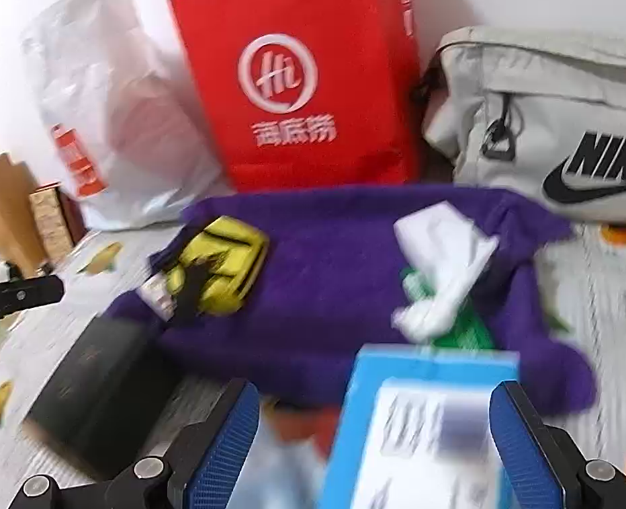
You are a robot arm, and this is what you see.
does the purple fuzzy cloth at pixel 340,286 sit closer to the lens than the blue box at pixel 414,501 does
nope
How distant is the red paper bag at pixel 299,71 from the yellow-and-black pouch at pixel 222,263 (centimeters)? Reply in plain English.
Straight-line distance, the yellow-and-black pouch at pixel 222,263 to the red paper bag at pixel 299,71: 19.7 cm.
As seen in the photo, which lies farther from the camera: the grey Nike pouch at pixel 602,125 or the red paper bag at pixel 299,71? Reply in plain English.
Between the grey Nike pouch at pixel 602,125 and the red paper bag at pixel 299,71, the more distant from the lens is the red paper bag.
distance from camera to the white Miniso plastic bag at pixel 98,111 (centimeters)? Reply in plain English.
Seen from the camera, the white Miniso plastic bag at pixel 98,111 lies at a depth of 40.5 cm.
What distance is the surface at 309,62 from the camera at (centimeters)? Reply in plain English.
From the lens, the surface at 309,62 is about 36.8 cm away.
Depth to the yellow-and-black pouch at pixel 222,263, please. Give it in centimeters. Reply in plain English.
The camera sees the yellow-and-black pouch at pixel 222,263 at a depth of 37.7 cm.
